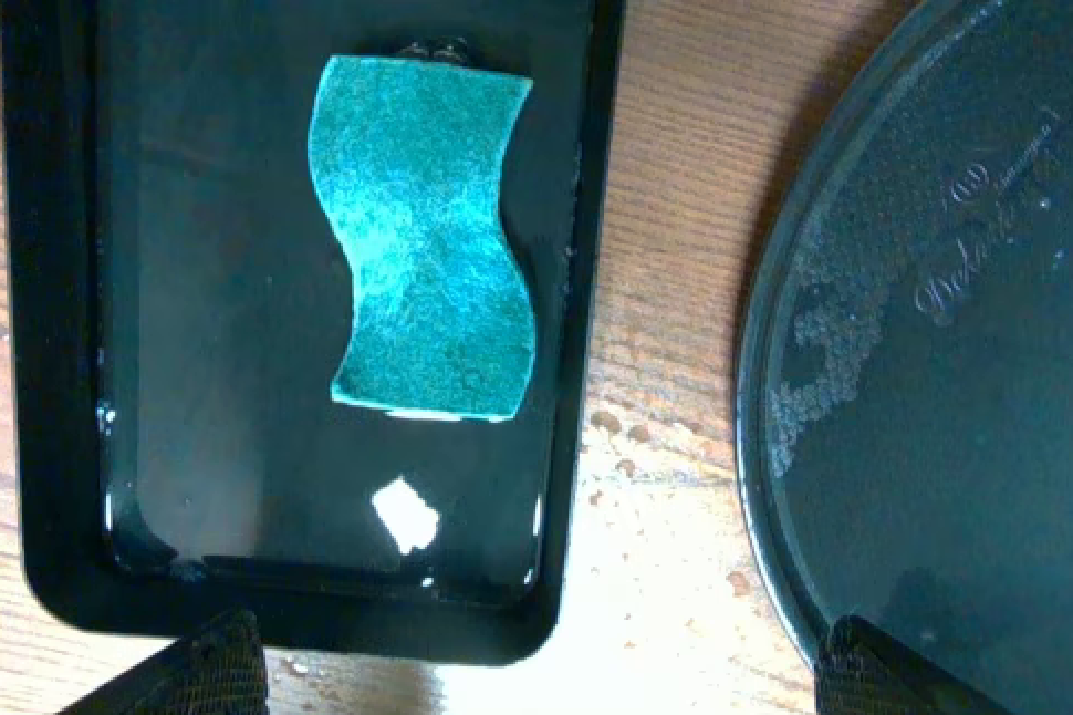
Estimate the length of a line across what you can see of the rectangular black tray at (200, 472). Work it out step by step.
Real size ≈ 19.0 cm
Opposite edges: (14, 332), (587, 332)
Size in the image = 587 - 14 = 573 px
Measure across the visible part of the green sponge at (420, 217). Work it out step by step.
Real size ≈ 11.3 cm
Opposite edges: (418, 61), (424, 417)
Size in the image = √((424 - 418)² + (417 - 61)²) = 356 px
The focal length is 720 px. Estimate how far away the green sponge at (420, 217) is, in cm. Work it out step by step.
Depth = focal length · real size / size in the image = 720 · 11.3 / 356 = 22.9 cm
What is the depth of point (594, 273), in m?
0.231
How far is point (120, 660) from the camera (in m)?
0.298
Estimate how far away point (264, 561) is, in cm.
28.6
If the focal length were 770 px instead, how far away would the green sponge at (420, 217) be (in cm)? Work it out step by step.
Depth = focal length · real size / size in the image = 770 · 11.3 / 356 = 24.4 cm
